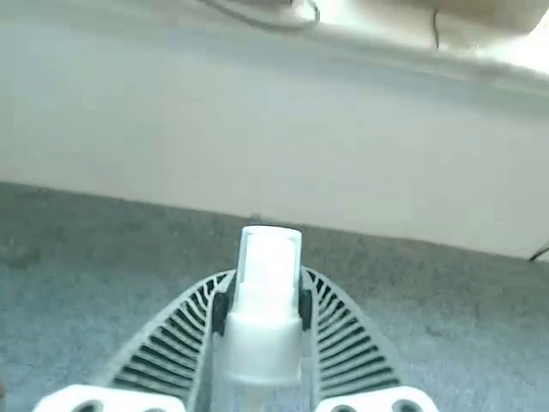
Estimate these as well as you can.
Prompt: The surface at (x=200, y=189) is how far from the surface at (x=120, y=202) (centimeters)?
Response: 12.5 cm

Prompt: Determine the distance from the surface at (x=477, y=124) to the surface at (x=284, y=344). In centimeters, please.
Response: 35.2 cm

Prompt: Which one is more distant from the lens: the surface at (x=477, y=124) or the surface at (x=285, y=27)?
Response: the surface at (x=477, y=124)

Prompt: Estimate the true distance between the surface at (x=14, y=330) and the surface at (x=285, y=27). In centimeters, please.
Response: 38.3 cm

